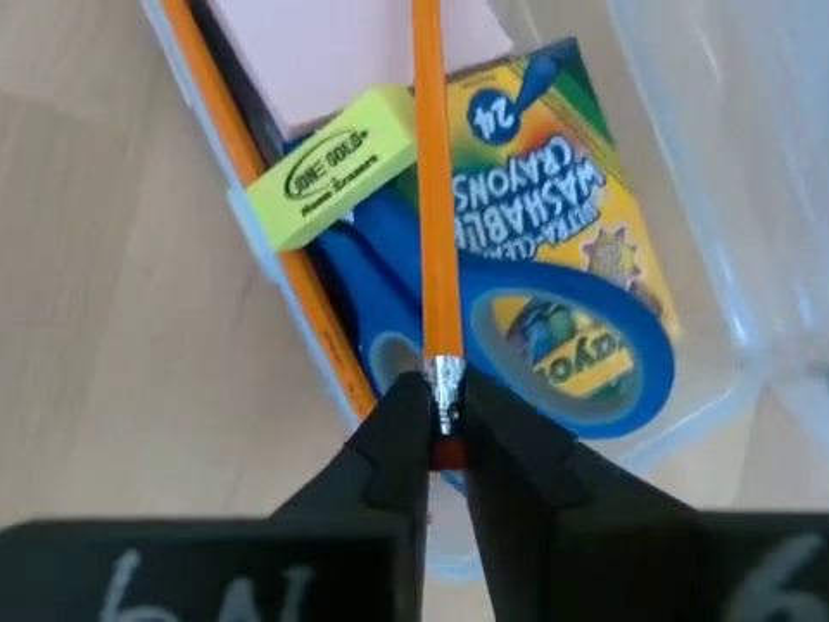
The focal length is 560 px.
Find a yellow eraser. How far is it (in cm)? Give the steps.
Position in the image: (356, 154)
Endpoints: (315, 135), (364, 200)
Apparent size = √((364 - 315)² + (200 - 135)²) = 81 px
Physical size ≈ 2.0 cm
Distance = focal length × physical size / apparent size = 560 × 2.0 / 81 = 13.8 cm
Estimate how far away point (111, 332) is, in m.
0.15
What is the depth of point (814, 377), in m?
0.21
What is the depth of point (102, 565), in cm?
3.5
